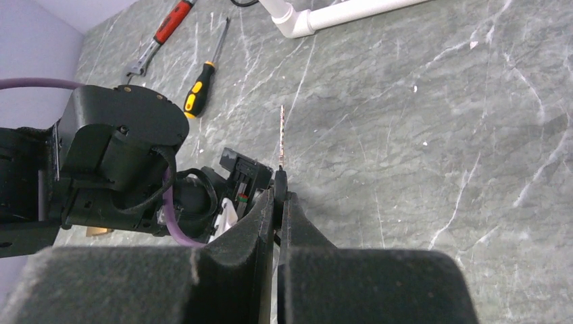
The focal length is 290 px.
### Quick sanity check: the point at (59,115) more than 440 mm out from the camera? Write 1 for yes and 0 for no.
1

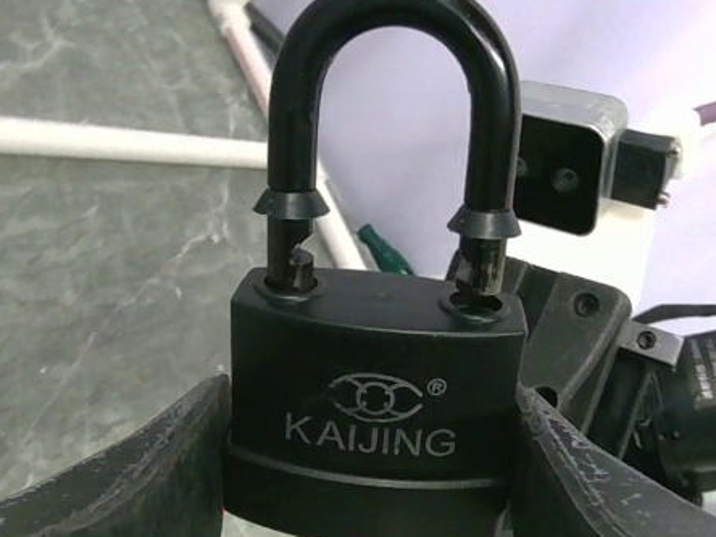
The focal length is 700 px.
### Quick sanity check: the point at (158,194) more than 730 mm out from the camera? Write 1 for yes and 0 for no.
0

